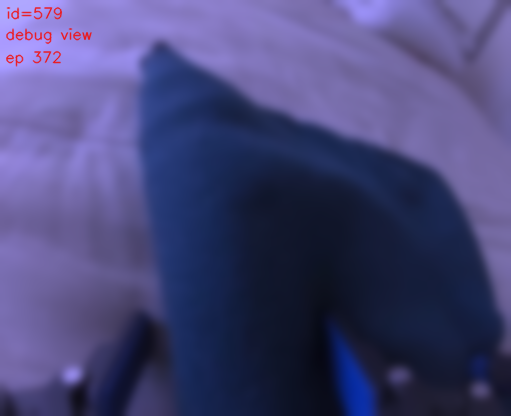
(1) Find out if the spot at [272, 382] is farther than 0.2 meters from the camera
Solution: Nope.
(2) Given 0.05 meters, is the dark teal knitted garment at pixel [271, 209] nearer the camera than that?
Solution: Nope.
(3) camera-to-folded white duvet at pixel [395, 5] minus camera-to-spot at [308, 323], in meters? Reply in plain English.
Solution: My estimate is 0.816 meters.
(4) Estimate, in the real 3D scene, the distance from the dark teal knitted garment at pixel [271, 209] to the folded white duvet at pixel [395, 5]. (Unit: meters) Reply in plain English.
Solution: ~1.276 meters
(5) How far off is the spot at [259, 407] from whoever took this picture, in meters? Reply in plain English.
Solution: Roughly 0.074 meters from the viewpoint.
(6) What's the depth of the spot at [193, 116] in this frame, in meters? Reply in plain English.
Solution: 0.127 meters from the camera.
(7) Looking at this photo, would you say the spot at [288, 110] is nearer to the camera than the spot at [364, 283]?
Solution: Nope.
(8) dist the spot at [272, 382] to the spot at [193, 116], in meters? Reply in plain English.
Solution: Close to 0.109 meters.
